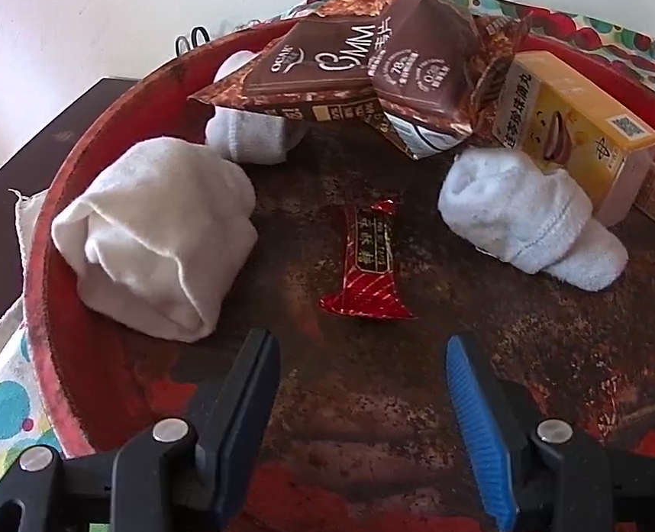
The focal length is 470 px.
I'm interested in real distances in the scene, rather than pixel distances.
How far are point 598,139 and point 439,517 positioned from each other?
15.9 centimetres

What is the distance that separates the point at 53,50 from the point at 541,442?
0.810 meters

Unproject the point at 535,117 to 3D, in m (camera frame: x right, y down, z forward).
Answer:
(0.101, -0.071, 0.204)

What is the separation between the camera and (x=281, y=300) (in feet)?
0.578

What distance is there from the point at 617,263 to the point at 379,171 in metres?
0.119

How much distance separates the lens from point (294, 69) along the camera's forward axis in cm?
16.1

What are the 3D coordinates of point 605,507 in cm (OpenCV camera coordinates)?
(4.1, 3.8, 5.5)

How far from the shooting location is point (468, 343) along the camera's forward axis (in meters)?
0.105

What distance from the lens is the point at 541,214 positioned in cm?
15.3

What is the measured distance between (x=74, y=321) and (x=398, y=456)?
11.5 cm

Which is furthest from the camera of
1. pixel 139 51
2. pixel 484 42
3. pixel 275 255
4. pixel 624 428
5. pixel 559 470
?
pixel 139 51

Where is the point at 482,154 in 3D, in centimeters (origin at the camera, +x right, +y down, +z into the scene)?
(5.8, -4.1, 16.5)

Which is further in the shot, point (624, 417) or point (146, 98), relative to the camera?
point (146, 98)

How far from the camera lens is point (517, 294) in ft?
0.574

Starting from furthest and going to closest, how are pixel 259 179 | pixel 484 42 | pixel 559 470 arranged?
pixel 259 179, pixel 484 42, pixel 559 470

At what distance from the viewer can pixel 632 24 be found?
1.091 feet

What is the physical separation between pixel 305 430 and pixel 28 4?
0.776 m

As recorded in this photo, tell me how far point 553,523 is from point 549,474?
1.4 cm

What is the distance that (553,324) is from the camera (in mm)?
165

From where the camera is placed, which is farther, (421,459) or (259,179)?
(259,179)

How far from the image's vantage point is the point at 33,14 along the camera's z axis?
1.848 ft

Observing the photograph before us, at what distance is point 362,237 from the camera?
6.59 inches

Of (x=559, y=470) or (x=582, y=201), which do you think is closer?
(x=559, y=470)
